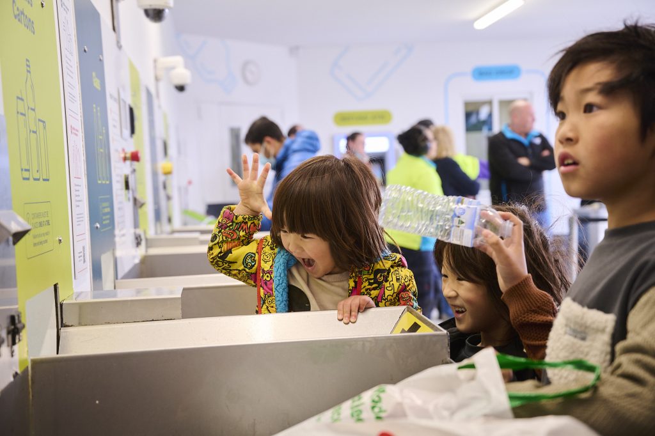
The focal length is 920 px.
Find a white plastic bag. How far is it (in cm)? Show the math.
Location: (430, 396)
Endpoints: (282, 433), (504, 383)
Size in pixels = √((504 − 282)² + (433 − 383)²) = 228 px
Real size ≈ 26.3 cm
Depth = focal length × real size / size in pixels = 920 × 26.3 / 228 = 106.1 cm
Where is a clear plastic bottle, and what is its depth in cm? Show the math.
Location: (439, 216)
Endpoints: (382, 206), (510, 227)
Size in pixels = √((510 − 382)² + (227 − 206)²) = 130 px
Real size ≈ 20.3 cm
Depth = focal length × real size / size in pixels = 920 × 20.3 / 130 = 143.7 cm
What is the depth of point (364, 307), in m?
1.49
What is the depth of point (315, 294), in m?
1.72
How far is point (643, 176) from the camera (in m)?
1.12
